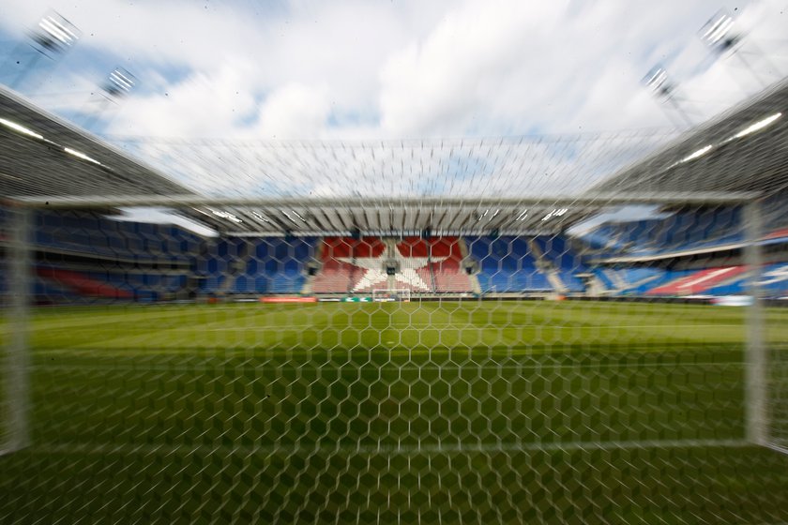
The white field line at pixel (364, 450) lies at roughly 338.6 cm from the camera.
